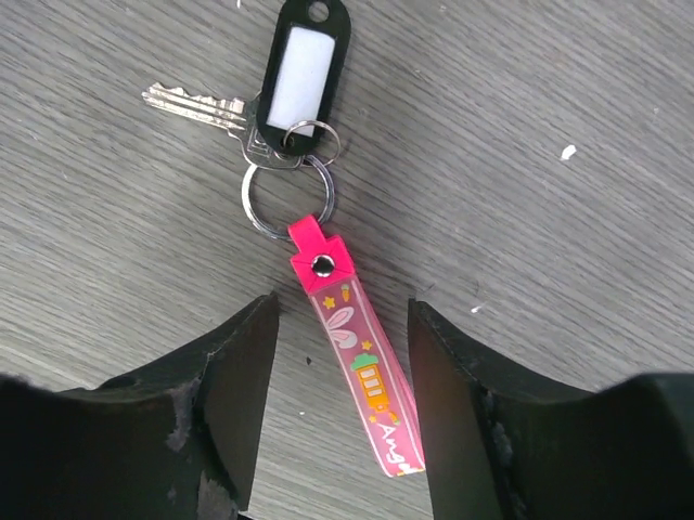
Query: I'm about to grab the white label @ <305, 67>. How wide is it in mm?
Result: 14 mm
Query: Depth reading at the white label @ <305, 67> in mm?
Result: 126 mm
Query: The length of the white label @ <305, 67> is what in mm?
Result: 28 mm
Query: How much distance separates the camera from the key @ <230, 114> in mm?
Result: 133 mm
